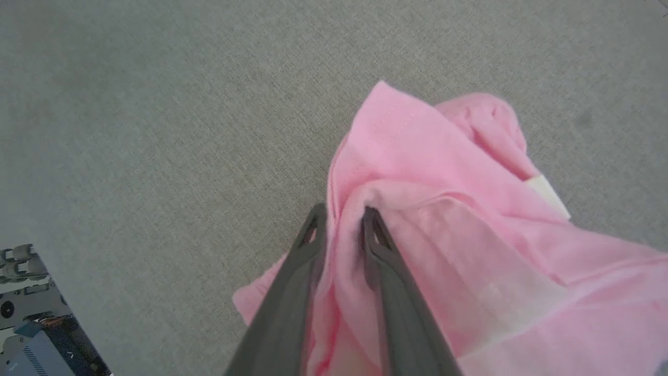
Question: Along the viewing direction, how far away is point (389, 42)?
Answer: around 16 cm

Question: Report the point-to-point distance between point (74, 139) and point (389, 42).
Answer: around 21 cm

Question: camera to point (282, 60) distance pls
Answer: around 16 cm

Question: Can you tell how far point (431, 81) is from the camera?
Answer: around 15 cm

Question: How far away does point (74, 139) sit from the point where this was shot?
Answer: around 16 cm

Question: What is the Euclidean distance between point (131, 101) and point (323, 39)?
Answer: around 13 cm

